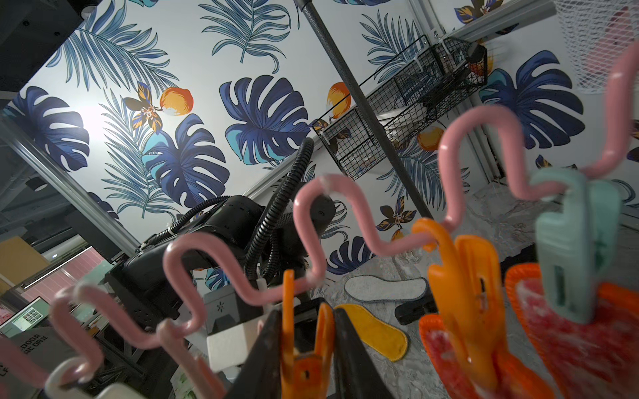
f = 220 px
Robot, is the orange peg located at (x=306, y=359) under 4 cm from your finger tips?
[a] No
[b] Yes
[b] Yes

